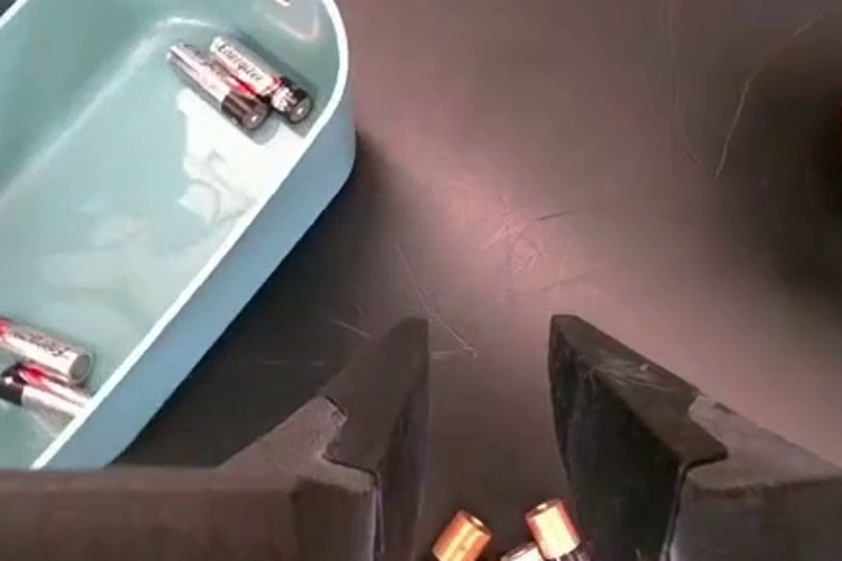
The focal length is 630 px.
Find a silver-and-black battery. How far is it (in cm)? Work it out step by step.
Position in the image: (208, 76)
Edge pixels: (173, 46), (261, 125)
Size in pixels = sqrt((261 - 173)^2 + (125 - 46)^2) = 118 px
Actual size ≈ 5.2 cm
Depth = focal length * actual size / size in pixels = 630 * 5.2 / 118 = 27.8 cm
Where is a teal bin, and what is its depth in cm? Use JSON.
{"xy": [64, 202], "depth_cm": 26.9}
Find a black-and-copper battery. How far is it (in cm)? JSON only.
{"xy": [462, 542], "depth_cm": 21.6}
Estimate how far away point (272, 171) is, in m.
0.262
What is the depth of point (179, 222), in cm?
26.3
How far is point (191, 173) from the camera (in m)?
0.267
